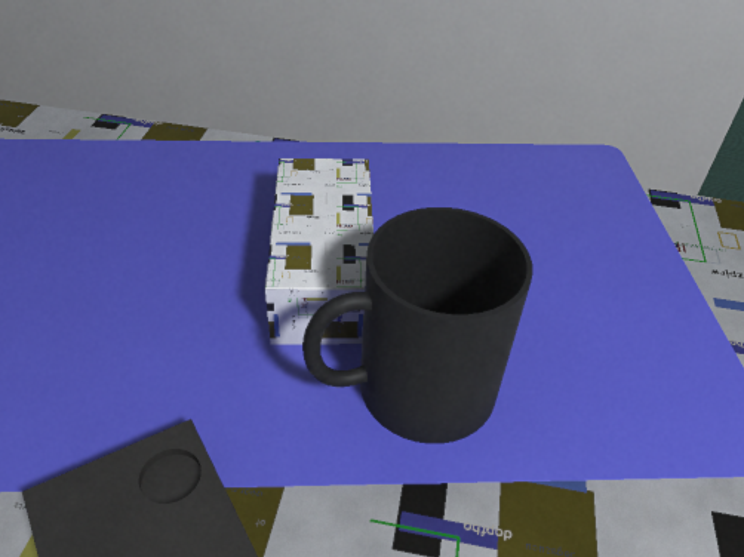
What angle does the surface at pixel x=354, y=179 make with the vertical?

90 degrees.

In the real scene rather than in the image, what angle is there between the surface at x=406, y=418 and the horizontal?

90 degrees.

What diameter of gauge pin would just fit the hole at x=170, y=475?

33 millimeters.

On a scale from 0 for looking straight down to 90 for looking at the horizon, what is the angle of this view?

46 degrees.

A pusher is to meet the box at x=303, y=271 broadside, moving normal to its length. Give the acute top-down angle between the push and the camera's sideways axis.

5 degrees.

